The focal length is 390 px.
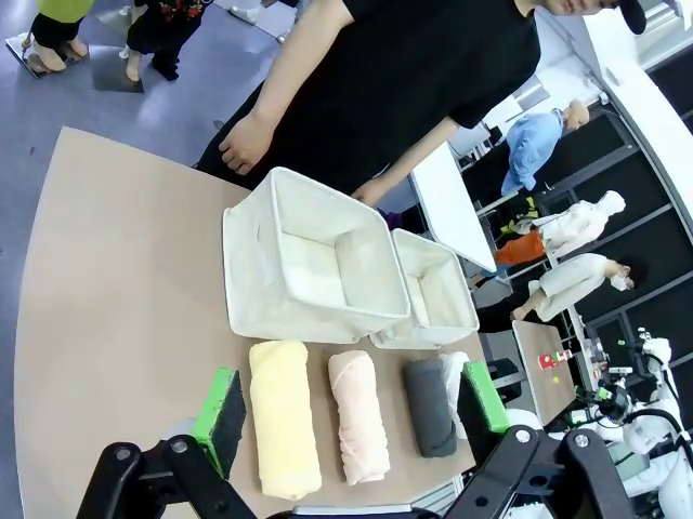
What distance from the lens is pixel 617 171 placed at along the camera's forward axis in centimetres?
388.7

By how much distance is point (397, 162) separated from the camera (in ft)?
2.925

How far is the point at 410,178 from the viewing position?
1404mm

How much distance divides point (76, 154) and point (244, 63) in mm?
2322

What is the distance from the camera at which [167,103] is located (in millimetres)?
1734

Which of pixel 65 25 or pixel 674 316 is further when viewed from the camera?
pixel 674 316

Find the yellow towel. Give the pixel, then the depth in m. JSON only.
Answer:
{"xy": [284, 416], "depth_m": 0.473}

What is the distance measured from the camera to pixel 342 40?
0.608 m

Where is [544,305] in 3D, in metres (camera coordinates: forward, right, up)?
(2.264, 1.261, -0.252)

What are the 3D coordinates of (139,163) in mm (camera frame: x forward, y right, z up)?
(529, -313, 155)

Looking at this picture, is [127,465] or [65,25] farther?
[65,25]

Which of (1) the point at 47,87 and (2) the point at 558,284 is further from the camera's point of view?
(2) the point at 558,284

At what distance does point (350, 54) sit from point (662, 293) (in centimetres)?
450.2

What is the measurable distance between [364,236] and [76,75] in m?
1.628

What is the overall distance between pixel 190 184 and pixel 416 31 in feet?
1.487

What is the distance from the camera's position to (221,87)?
210.2 cm

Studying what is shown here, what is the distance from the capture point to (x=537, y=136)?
2131 millimetres

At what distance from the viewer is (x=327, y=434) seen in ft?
1.913
